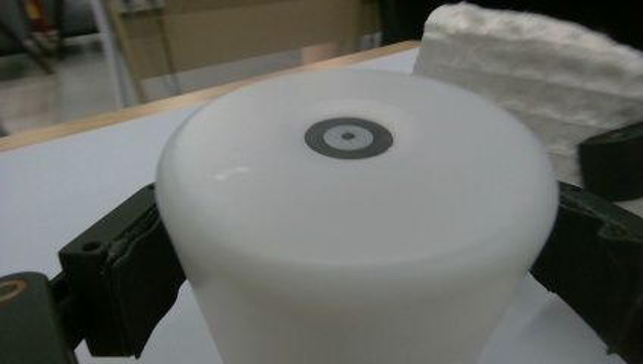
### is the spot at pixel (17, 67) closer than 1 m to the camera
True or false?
false

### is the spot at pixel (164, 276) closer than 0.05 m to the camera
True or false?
false

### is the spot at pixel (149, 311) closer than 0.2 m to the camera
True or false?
true

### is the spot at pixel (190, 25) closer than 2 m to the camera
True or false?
true

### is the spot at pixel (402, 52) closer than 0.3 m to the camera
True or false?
false

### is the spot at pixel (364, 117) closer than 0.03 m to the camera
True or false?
false

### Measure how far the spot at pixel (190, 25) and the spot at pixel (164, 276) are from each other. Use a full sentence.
Measured in 3D, the distance from the spot at pixel (190, 25) to the spot at pixel (164, 276) is 1.529 m.

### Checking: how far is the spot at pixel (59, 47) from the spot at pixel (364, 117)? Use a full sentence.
The distance from the spot at pixel (59, 47) to the spot at pixel (364, 117) is 3.663 m.

